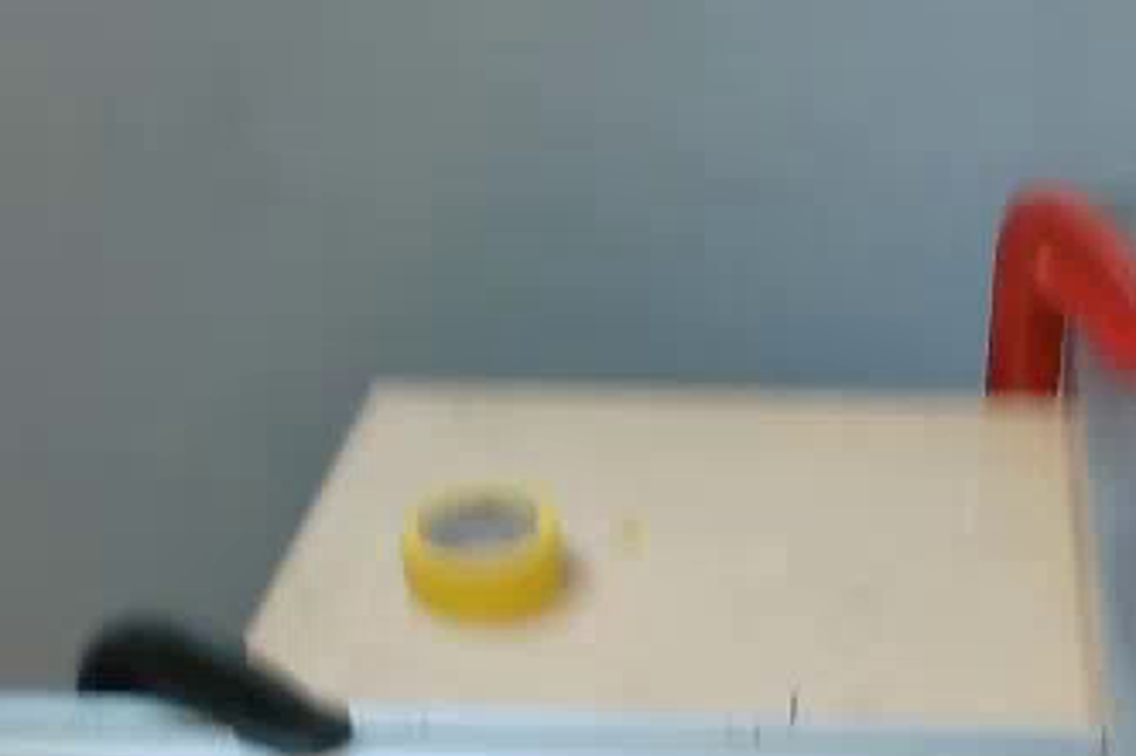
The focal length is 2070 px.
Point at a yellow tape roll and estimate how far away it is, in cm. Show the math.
Pixel: (487, 562)
Edge pixels: (405, 554), (562, 554)
Span in the image = 562 - 405 = 157 px
Physical span ≈ 5.3 cm
Distance = focal length * physical span / span in the image = 2070 * 5.3 / 157 = 69.9 cm
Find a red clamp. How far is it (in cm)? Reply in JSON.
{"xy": [1065, 271], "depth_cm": 76.8}
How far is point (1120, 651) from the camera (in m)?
0.593
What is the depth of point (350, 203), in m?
1.148
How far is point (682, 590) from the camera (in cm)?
71.2
